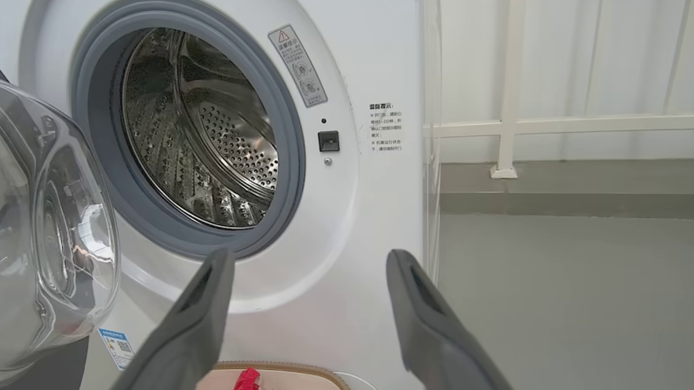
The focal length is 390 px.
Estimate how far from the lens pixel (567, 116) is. 131 centimetres.
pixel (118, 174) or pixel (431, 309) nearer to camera Pixel (431, 309).
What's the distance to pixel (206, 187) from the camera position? 81 centimetres.
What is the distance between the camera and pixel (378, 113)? 39 centimetres.
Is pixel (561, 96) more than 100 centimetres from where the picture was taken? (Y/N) Y.
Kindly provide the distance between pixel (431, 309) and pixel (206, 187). 80 centimetres.
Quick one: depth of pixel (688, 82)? 120 centimetres.
